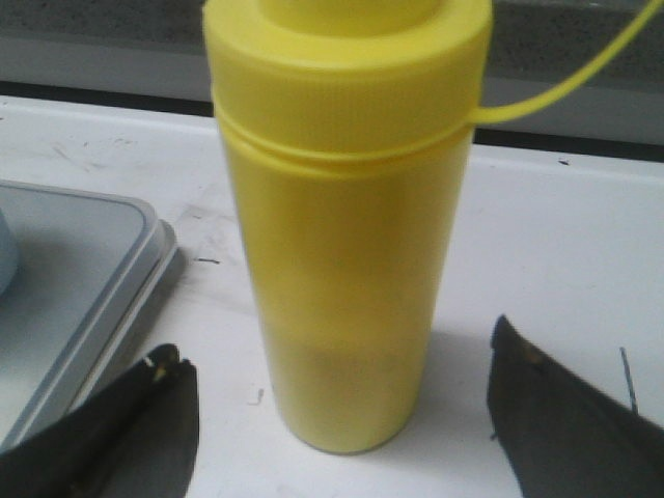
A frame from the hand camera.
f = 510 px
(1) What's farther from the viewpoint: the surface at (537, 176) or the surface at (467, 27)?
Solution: The surface at (537, 176)
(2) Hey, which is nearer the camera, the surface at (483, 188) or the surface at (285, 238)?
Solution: The surface at (285, 238)
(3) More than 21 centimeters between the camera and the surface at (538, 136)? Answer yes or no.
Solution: Yes
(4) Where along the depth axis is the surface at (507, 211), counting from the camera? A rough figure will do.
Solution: Approx. 30 centimeters
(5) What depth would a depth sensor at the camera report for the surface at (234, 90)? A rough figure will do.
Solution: Approx. 11 centimeters
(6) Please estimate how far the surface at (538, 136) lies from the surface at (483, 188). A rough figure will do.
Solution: Approx. 6 centimeters
